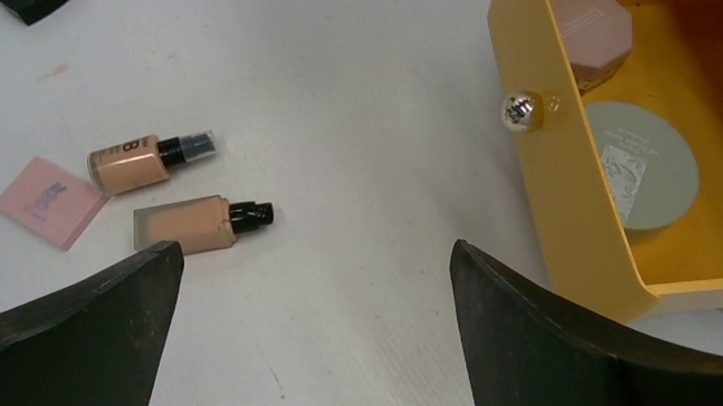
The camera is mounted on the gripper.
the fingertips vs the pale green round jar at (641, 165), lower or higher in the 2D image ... lower
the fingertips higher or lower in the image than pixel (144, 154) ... lower
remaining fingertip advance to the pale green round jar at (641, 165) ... 100mm
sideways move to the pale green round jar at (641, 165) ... right: 165mm
